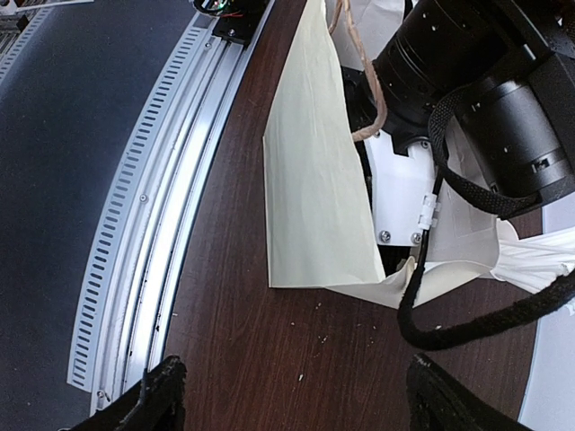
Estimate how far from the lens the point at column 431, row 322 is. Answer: 42.4 centimetres
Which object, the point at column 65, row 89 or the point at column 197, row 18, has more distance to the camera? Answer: the point at column 197, row 18
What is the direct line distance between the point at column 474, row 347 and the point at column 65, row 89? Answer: 81.9 centimetres
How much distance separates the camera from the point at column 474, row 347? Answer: 43.3 centimetres
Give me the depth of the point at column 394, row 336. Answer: 40.7 centimetres
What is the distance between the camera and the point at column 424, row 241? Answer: 18.4 centimetres
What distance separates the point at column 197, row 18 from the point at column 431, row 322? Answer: 65.1 centimetres
